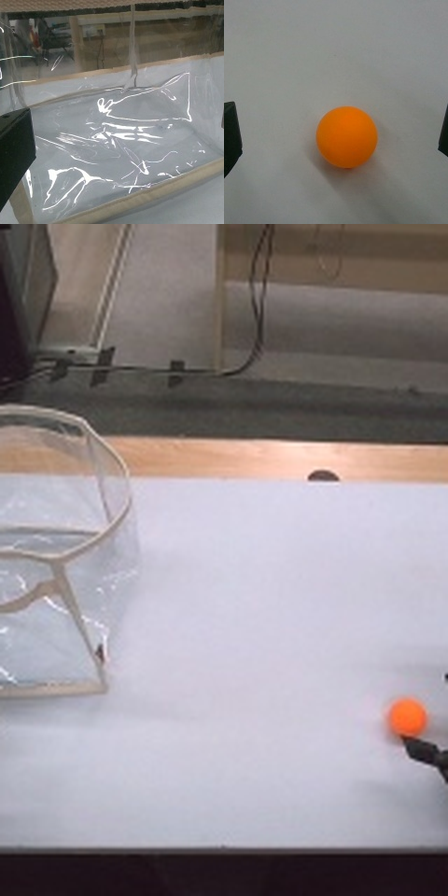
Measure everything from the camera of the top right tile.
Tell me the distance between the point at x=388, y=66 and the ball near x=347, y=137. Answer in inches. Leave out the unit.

3.9

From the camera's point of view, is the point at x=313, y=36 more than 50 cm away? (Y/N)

N.

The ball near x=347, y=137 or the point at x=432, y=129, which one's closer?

ball near x=347, y=137

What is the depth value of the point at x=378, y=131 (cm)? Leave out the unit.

15.9

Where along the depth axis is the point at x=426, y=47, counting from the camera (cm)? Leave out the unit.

20.4

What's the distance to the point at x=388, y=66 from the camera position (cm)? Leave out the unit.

19.3

